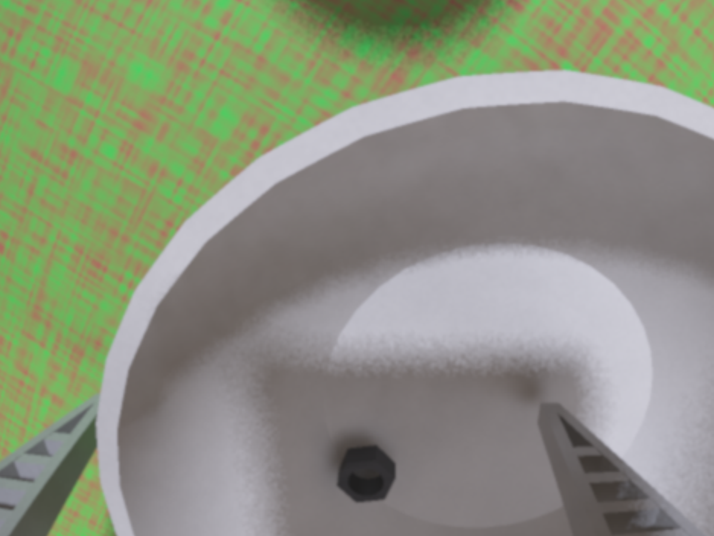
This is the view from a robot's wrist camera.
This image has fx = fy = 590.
The gripper's remaining advance to be level with pixel (143, 264) is 1.0 cm.
Lining my fingers up with the bowl at (446, 361) takes a sideways move of 2.2 cm to the right.
Measured at the fingertips, my distance to the nut at (366, 484) is 2.0 cm.
To bring the tool in line with pixel (143, 264), nudge it left.
Aiming the end effector at pixel (143, 264) requires, in the camera image, a move up.
In the wrist view, the vertical jog that puts the tool tip in line with the bowl at (446, 361) is 0.7 cm up.
